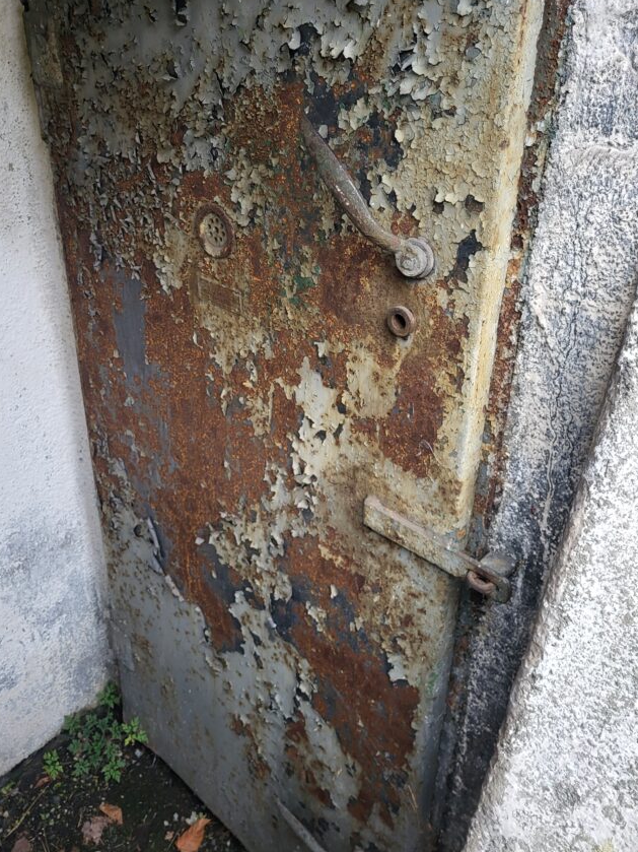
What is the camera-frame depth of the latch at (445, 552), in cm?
97.5
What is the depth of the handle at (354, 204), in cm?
83.8
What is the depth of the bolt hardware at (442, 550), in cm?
97.5
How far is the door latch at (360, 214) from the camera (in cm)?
83.8
